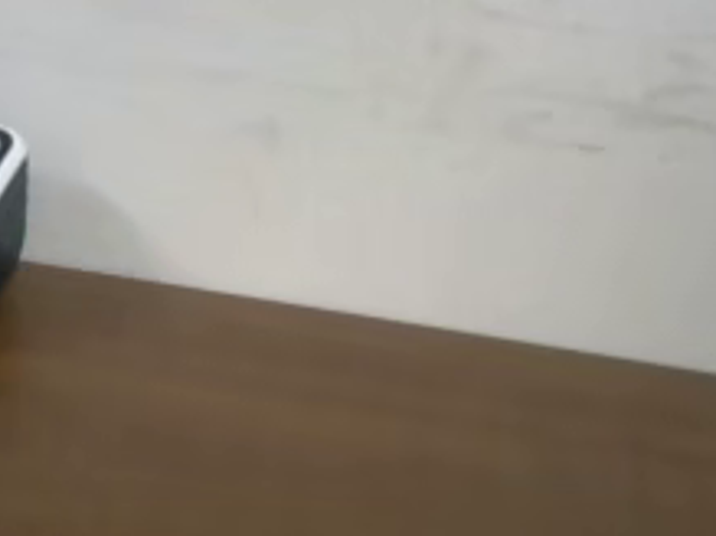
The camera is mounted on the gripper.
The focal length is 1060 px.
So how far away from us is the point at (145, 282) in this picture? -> around 632 millimeters
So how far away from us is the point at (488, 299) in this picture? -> around 629 millimeters
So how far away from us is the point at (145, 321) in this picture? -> around 583 millimeters
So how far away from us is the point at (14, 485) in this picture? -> around 417 millimeters
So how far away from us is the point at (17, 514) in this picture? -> around 399 millimeters
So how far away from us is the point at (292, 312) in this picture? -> around 629 millimeters
